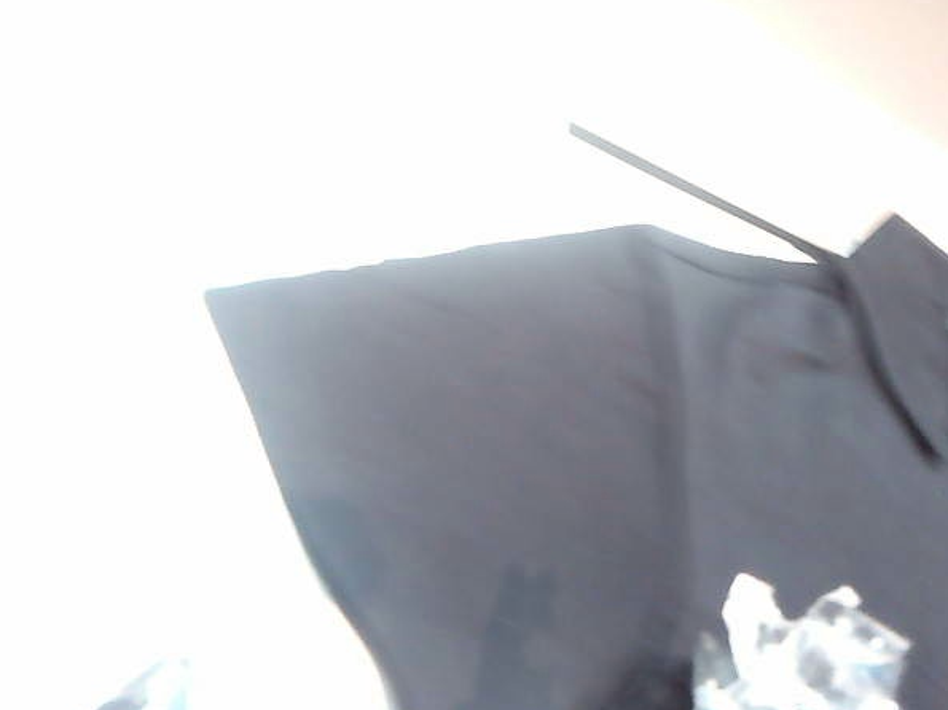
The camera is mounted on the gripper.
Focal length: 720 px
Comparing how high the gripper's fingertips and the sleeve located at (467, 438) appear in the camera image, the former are lower.
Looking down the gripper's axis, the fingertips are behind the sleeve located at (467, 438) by 13.4 cm.
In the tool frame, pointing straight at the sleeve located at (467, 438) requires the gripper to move down.
